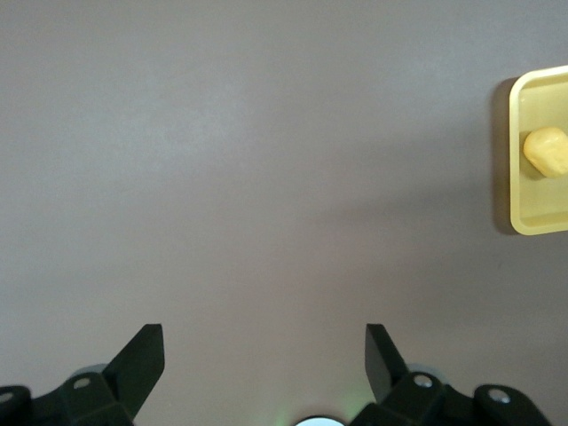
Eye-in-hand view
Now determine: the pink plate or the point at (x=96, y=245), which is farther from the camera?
not in view
Compute the norm of the vector from the potato at (x=548, y=151) to the point at (x=345, y=289).
approximately 39.2cm
